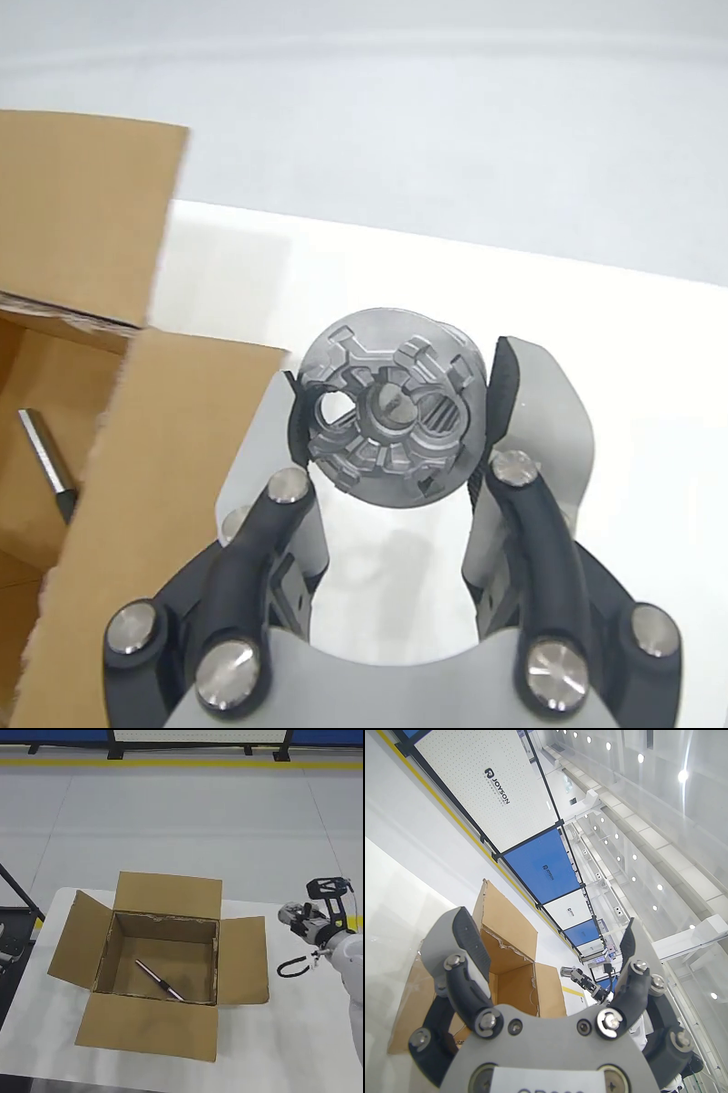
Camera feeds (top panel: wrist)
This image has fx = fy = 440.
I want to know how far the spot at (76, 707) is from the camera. 22.1 cm
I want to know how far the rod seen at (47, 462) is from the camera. 43.9 cm
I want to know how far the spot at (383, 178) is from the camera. 113.4 cm
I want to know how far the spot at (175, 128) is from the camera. 26.5 cm
